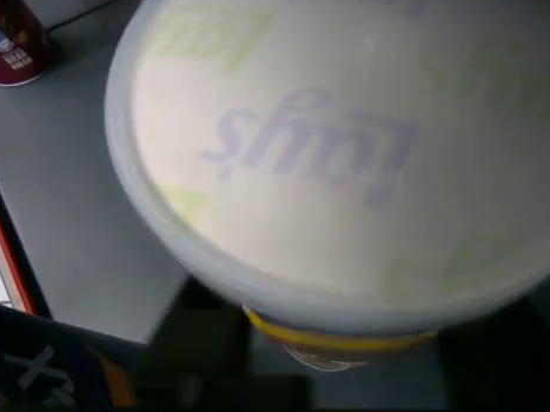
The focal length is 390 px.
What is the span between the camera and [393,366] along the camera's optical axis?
0.725 ft

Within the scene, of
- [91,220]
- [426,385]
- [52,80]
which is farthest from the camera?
[52,80]

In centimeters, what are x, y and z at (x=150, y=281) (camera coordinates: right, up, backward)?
(-8.2, -5.1, -26.3)

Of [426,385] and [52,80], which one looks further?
[52,80]

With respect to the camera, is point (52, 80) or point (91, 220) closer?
point (91, 220)

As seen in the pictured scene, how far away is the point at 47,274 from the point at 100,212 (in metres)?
0.053

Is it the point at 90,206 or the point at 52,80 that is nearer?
the point at 90,206

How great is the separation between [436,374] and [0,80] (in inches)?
16.17

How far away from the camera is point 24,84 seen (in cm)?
35.7

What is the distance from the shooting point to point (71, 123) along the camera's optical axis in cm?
33.4

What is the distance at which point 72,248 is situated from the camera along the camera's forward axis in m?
0.279

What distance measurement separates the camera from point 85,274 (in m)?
0.269

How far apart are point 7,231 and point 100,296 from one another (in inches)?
3.65

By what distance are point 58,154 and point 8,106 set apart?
7.6cm

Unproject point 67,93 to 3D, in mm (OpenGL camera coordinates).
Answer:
(-179, 98, -349)

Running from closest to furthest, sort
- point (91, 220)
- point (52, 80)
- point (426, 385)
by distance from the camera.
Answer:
point (426, 385), point (91, 220), point (52, 80)

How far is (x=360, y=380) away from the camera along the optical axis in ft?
0.723

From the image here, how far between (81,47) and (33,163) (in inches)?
5.07

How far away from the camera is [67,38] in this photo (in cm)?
38.1

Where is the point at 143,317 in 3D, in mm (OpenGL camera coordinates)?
(-83, -71, -252)

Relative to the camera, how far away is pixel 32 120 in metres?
0.336

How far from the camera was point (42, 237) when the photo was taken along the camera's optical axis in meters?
0.285

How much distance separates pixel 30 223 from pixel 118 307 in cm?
9.8
